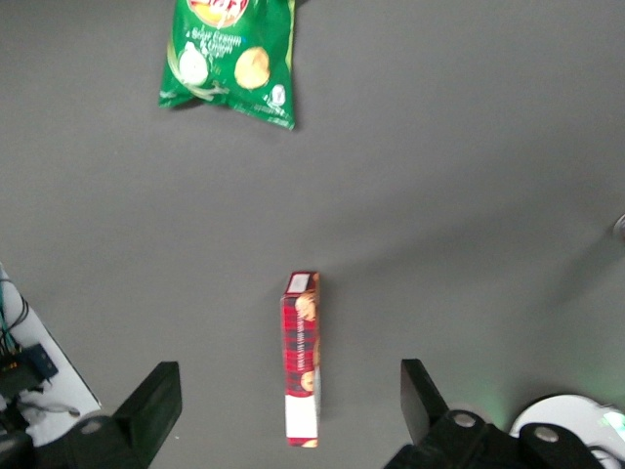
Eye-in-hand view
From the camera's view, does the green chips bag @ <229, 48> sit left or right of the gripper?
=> left
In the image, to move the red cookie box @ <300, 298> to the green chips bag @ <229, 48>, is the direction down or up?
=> up
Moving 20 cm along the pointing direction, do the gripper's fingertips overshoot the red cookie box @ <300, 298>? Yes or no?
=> no
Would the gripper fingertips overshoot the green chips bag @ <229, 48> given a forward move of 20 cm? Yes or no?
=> no
